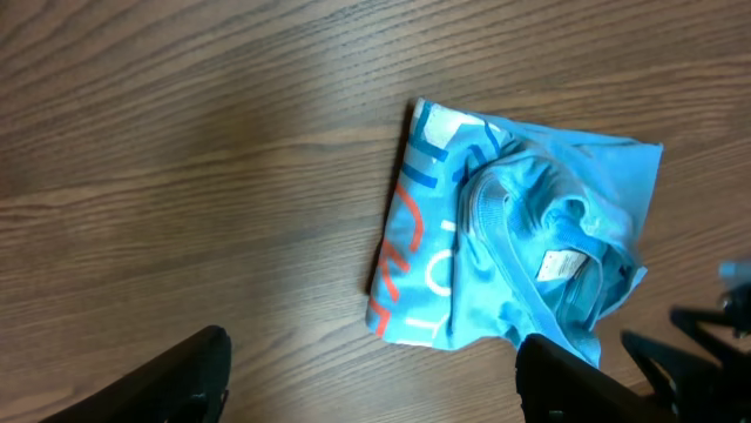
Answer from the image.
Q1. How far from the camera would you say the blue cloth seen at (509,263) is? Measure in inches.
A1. 11 inches.

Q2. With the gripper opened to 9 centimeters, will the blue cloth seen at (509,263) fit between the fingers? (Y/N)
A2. N.

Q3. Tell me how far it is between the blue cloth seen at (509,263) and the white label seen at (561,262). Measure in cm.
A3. 5 centimeters.

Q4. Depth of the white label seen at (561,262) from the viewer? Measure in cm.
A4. 30 centimeters.

